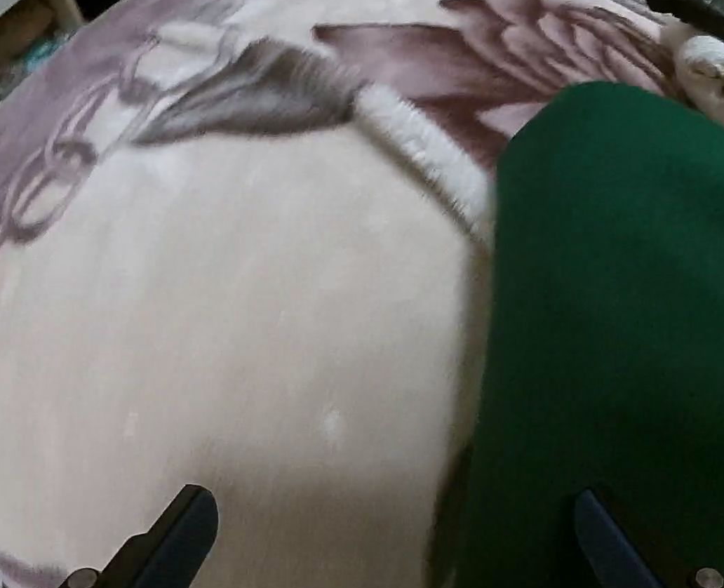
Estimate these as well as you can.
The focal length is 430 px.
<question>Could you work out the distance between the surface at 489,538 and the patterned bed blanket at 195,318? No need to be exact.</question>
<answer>Roughly 160 mm.</answer>
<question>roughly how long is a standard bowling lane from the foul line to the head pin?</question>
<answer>it's about 60 feet, or around 18.3 metres.</answer>
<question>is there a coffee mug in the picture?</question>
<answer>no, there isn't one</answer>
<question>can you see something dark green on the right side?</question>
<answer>yes, there's a big dark green thing on the right.</answer>
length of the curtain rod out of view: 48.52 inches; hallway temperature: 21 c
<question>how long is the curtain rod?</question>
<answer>48.52 inches</answer>
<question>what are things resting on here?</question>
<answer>they're on a soft, cream-coloured blanket with a purple and maroon floral pattern.</answer>
